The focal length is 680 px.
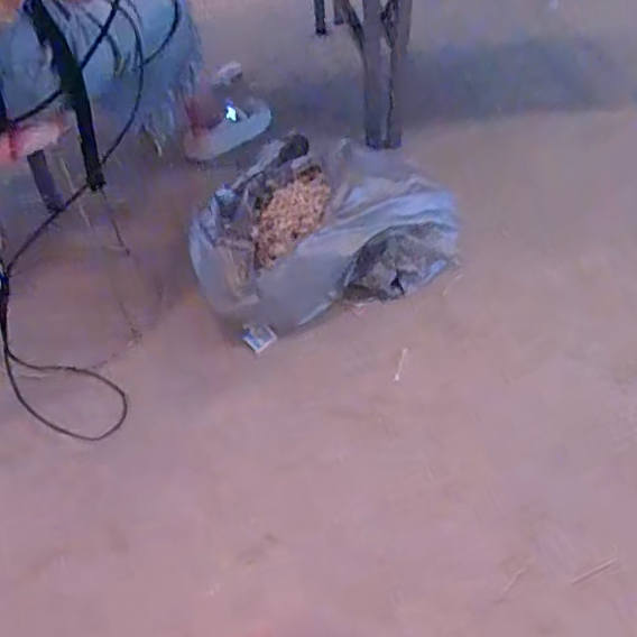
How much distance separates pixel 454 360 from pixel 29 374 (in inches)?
27.99

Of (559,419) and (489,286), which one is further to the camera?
(489,286)

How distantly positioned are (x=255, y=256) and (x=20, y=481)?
56.9 centimetres

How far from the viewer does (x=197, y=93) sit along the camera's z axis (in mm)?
1378

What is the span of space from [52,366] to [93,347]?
3.09 inches

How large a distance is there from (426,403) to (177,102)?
0.764 metres

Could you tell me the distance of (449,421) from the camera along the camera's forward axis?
1.061 metres

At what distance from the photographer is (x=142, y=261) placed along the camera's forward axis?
4.442 ft

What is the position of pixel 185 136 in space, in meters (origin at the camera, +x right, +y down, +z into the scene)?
(-0.292, -0.401, 1.489)

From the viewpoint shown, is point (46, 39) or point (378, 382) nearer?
point (46, 39)

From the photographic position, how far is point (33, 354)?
114.1 centimetres

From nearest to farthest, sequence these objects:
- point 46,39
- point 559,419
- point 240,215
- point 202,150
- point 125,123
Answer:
point 46,39 < point 559,419 < point 125,123 < point 240,215 < point 202,150

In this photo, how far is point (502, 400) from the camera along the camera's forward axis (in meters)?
1.073

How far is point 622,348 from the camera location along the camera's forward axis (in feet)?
3.946

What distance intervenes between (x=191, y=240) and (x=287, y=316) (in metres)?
0.261

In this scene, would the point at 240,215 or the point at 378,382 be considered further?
the point at 240,215

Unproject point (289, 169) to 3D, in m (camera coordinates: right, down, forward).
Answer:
(-0.059, -0.309, 1.409)

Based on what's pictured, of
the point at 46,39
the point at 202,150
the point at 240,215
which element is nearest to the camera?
the point at 46,39

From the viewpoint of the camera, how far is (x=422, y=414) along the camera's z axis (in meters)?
1.074

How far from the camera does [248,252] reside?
131.0cm

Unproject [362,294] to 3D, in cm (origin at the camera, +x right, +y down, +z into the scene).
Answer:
(7.9, -4.3, 120.8)

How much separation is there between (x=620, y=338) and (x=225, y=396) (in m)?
0.714

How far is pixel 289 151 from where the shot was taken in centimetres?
139.4
